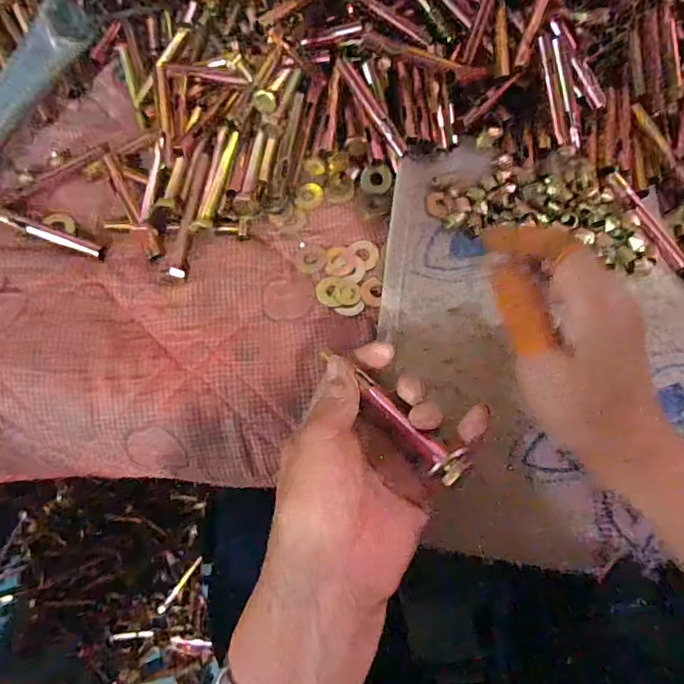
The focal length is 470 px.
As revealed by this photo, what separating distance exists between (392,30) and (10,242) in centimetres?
32.2

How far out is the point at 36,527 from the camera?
68.7 centimetres

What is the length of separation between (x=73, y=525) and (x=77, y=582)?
77 millimetres

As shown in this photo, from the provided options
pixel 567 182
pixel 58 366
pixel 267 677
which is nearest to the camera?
pixel 267 677

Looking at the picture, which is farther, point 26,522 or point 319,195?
point 26,522

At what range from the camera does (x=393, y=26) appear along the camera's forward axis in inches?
13.90

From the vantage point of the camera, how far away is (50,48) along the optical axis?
1.097 ft

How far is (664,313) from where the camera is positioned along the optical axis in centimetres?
32.0

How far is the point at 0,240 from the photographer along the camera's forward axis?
1.101 feet

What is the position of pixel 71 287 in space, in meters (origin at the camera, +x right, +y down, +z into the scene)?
(-0.184, -0.038, 0.329)

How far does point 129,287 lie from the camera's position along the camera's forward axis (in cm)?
33.1

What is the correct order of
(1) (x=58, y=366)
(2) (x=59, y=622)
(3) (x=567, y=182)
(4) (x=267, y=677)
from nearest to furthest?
1. (4) (x=267, y=677)
2. (1) (x=58, y=366)
3. (3) (x=567, y=182)
4. (2) (x=59, y=622)

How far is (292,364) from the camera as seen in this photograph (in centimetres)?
31.2

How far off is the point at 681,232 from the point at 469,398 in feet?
0.75

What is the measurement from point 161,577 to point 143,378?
51.1 cm

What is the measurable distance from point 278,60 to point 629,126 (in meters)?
0.28

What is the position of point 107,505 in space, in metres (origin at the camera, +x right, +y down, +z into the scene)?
(-0.324, 0.224, 0.686)

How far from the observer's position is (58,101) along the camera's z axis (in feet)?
1.27

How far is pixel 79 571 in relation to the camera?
0.68 metres

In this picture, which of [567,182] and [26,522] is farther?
[26,522]

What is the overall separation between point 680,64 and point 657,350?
0.24 meters

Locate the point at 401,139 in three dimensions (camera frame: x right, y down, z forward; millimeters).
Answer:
(44, -150, 340)

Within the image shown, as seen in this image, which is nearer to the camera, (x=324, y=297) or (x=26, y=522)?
(x=324, y=297)
